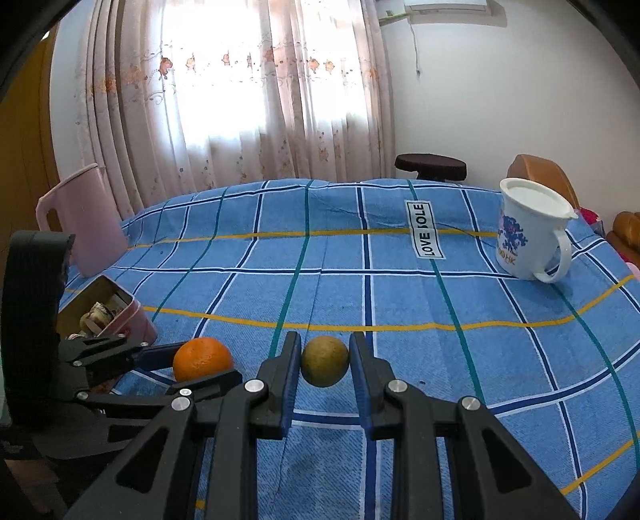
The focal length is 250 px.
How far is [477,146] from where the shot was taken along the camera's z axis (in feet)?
5.409

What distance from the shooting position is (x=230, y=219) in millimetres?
364

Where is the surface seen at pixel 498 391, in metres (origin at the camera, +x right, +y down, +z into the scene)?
(0.122, 0.081, 0.123)

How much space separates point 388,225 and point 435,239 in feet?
0.208

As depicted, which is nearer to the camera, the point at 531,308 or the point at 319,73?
the point at 531,308

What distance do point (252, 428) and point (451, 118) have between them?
2477 millimetres

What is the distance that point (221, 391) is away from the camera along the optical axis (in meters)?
0.128

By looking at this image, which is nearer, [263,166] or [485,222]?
[485,222]

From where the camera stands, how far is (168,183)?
2.946 feet

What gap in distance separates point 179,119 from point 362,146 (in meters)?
1.454

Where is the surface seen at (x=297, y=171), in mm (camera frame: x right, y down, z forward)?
(-153, -642, 1426)

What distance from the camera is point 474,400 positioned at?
6.3 centimetres

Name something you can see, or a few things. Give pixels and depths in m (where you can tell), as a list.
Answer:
- tin (120, 316): 0.164 m
- small yellow-green fruit (325, 361): 0.108 m
- pink pitcher (86, 224)

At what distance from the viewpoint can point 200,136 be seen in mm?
942

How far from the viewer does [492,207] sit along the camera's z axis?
281 millimetres

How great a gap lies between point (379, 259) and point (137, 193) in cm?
106.4

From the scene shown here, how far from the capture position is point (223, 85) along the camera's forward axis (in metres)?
0.896

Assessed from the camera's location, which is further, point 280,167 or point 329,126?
point 329,126
